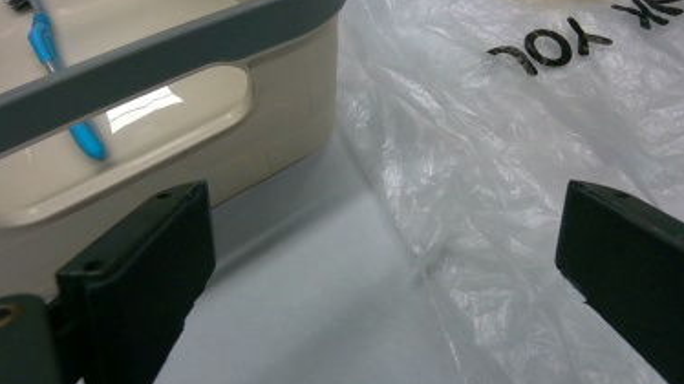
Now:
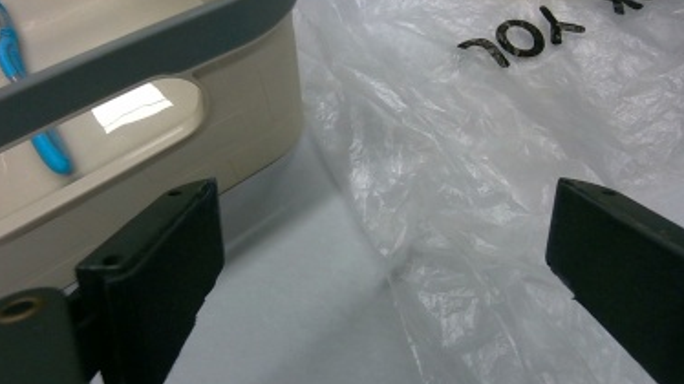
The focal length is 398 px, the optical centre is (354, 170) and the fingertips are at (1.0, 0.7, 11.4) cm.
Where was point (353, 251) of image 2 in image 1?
[386, 248]
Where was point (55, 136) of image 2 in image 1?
[92, 123]
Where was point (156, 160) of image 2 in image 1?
[201, 147]
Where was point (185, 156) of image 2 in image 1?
[228, 145]
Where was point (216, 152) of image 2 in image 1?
[256, 143]
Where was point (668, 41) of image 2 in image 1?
out of view
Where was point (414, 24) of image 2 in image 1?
[443, 29]
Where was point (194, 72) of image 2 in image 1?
[249, 61]
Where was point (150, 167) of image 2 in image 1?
[195, 154]
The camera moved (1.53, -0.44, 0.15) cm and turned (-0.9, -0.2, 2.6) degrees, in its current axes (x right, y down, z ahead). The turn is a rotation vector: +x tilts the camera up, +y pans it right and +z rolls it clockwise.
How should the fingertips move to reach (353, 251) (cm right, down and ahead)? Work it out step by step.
In image 1: (386, 248)
Lens distortion: small
Corrected for the turn = (386, 248) rotated by (0.9, 0.2, -2.6) degrees = (391, 240)
Shift in x = 391 − 353 = 38 px
Pixels from centre = 391 − 354 = 37 px
Depth = (focal length × move right − pixels from centre × move ahead) ÷ shift = (398 × 1.53 − 37 × 0.15) ÷ 38 = (608.94 − 5.55) ÷ 38 = 603.39 ÷ 38 = 15.9 cm
Right of the camera = (x − centre x) × depth ÷ focal length = (353 − 354) × 15.9 ÷ 398 = 0.0 cm
Down from the camera = (y − centre y) × depth ÷ focal length = (251 − 170) × 15.9 ÷ 398 = 3.2 cm
From the fingertips = (right, down, depth) − fingertips = (0.0, 3.2, 15.9) − (1.0, 0.7, 11.4) = (-1.0, 2.5, 4.5) cm
Between the fingers? no
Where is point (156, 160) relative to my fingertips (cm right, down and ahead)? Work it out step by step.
In image 1: (201, 147)
Lens distortion: small
Corrected for the turn = (201, 147) rotated by (0.9, 0.2, -2.6) degrees = (201, 148)
Shift in x = 201 − 156 = 45 px
Pixels from centre = 201 − 354 = -153 px
Depth = (focal length × move right − pixels from centre × move ahead) ÷ shift = (398 × 1.53 − (-153) × 0.15) ÷ 45 = (608.94 − (-22.95)) ÷ 45 = 631.89 ÷ 45 = 14.0 cm
Right of the camera = (x − centre x) × depth ÷ focal length = (156 − 354) × 14.0 ÷ 398 = -7.0 cm
Down from the camera = (y − centre y) × depth ÷ focal length = (160 − 170) × 14.0 ÷ 398 = -0.4 cm
From the fingertips = (right, down, depth) − fingertips = (-7.0, -0.4, 14.0) − (1.0, 0.7, 11.4) = (-8.0, -1.1, 2.6) cm
Between the fingers? no
